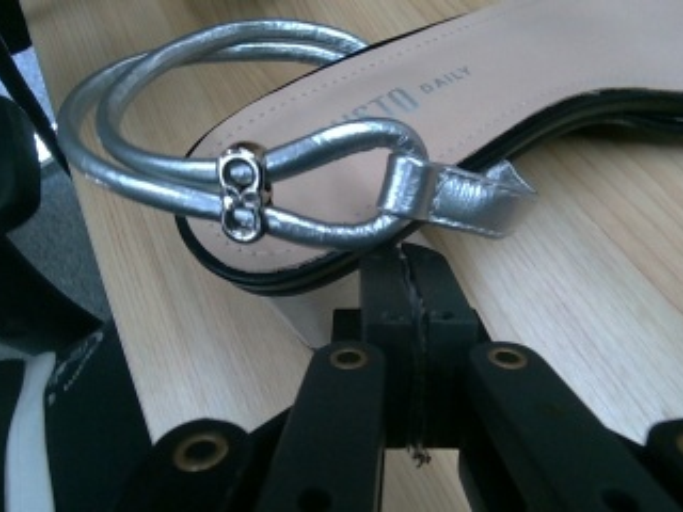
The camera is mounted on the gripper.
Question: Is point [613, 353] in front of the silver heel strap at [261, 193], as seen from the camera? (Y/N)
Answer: N

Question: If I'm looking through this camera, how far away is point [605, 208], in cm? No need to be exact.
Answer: 14 cm

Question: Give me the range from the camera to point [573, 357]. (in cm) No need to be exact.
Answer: 13 cm

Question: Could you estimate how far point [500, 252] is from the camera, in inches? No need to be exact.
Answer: 6 in

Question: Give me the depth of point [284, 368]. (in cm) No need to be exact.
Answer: 15 cm

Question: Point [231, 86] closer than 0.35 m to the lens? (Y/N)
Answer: Y

